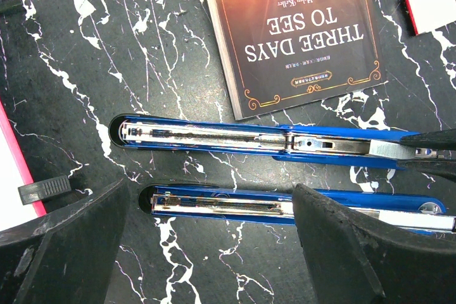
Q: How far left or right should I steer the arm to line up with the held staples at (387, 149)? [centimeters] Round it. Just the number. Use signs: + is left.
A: -14
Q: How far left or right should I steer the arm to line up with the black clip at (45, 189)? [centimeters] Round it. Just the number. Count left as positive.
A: 11
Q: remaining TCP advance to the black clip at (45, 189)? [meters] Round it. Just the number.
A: 0.02
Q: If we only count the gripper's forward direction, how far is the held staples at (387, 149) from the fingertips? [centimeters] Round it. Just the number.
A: 6
